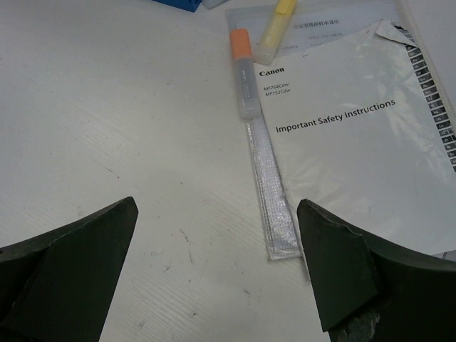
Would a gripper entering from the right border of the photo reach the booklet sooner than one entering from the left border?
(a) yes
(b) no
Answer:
a
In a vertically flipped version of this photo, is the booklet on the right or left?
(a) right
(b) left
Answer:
a
